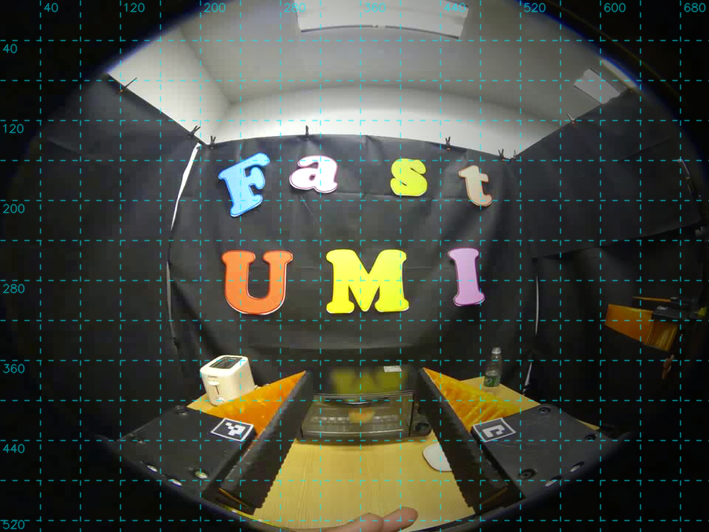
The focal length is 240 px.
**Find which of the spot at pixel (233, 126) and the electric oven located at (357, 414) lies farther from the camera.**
The spot at pixel (233, 126).

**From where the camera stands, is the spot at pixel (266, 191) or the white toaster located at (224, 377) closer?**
The white toaster located at (224, 377).

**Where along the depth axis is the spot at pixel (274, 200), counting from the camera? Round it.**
97 centimetres.

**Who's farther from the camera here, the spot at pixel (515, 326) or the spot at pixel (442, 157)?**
The spot at pixel (442, 157).

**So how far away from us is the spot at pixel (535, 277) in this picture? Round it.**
90 centimetres.

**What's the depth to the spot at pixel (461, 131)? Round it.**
118 centimetres.

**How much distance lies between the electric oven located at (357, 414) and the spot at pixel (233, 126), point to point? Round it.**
184 centimetres.

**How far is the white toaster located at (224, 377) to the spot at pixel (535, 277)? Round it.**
133 centimetres.

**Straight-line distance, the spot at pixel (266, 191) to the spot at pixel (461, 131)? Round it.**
126 centimetres.

